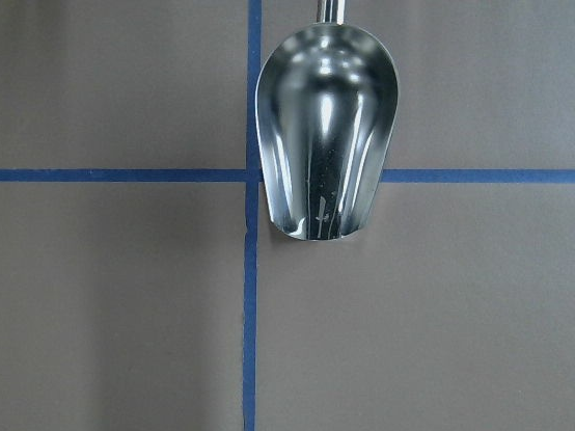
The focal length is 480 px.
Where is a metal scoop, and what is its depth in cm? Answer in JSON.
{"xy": [327, 87], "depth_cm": 32.3}
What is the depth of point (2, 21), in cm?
37.9
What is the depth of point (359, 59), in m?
0.316
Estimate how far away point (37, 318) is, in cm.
37.8
